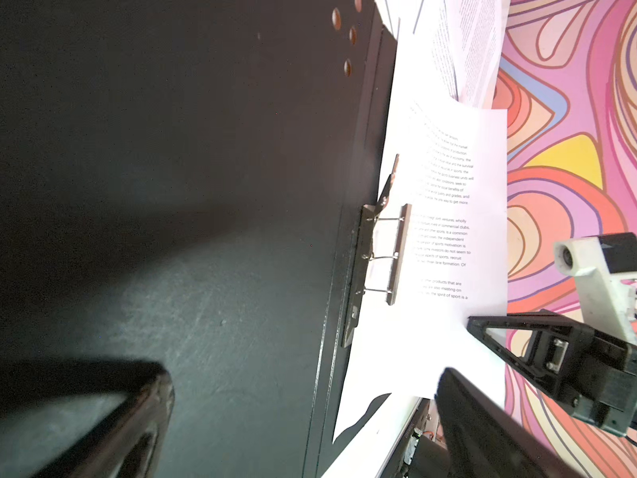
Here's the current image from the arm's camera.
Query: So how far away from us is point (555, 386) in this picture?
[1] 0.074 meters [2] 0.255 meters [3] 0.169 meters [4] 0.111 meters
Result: 2
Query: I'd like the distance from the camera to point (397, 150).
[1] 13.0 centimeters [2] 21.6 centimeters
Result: 2
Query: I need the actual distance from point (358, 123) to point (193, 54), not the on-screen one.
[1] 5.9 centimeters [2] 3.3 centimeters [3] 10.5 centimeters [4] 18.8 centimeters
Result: 3
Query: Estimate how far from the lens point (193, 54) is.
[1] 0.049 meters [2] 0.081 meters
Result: 2
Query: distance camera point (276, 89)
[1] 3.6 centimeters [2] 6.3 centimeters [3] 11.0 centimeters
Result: 3
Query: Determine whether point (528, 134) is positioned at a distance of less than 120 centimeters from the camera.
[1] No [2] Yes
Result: 2
